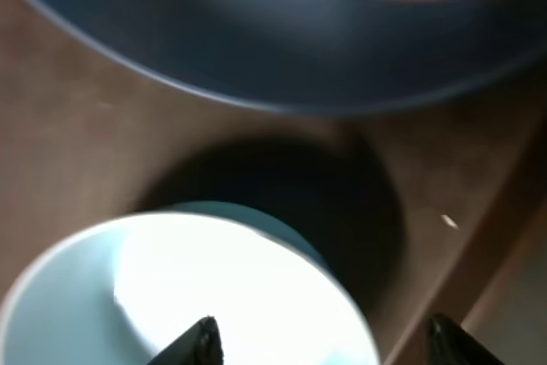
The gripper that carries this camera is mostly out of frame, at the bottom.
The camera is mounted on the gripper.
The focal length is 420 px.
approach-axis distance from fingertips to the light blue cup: 0.04 m
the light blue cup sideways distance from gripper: 0.08 m to the left
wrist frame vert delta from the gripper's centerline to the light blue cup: 0.04 m down
